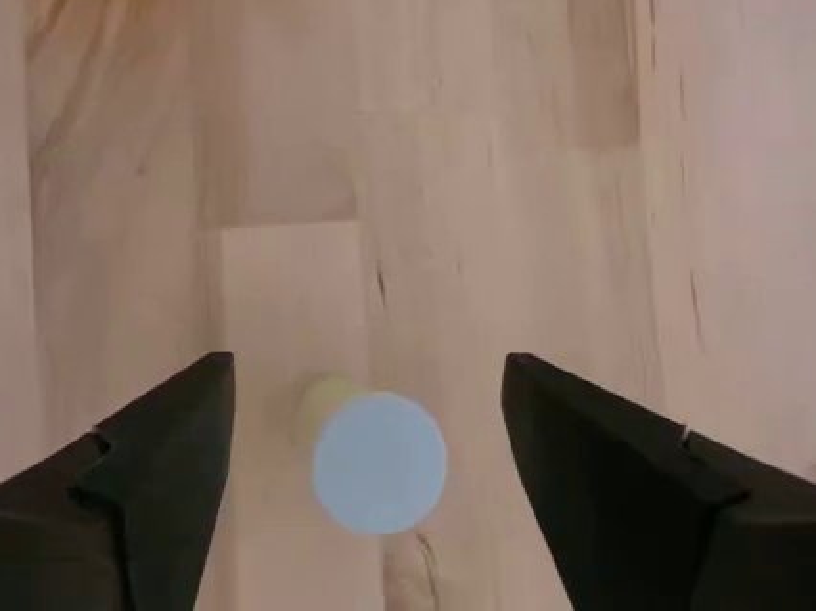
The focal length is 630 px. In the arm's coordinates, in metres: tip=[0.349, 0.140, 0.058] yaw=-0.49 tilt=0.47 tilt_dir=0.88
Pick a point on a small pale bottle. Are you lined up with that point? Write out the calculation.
Small pale bottle: at (376, 462)
Spot straight below the gripper: (333, 361)
Gap right in the image ≈ 0.001 m
Gap up in the image ≈ -0.017 m
Image right, in the arm's axes = (cos(yaw), sin(yaw)) = (cos(-0.49), sin(-0.49)) = (0.882, -0.471)
Image up, in the arm's axes = (-sin(yaw), cos(yaw)) = (0.471, 0.882)
Move = gap right * image right + gap up * image up = 0.001 * (0.882, -0.471) + (-0.017) * (0.471, 0.882) = (-0.007, -0.015) m
New position = tip + move = (0.349, 0.140) + (-0.007, -0.015) = (0.342, 0.125) m
Length of the move = sqrt((-0.007)^2 + (-0.015)^2) = 0.017 m
Lined up (within 0.02 m)? 0.017 < 0.02, so yes
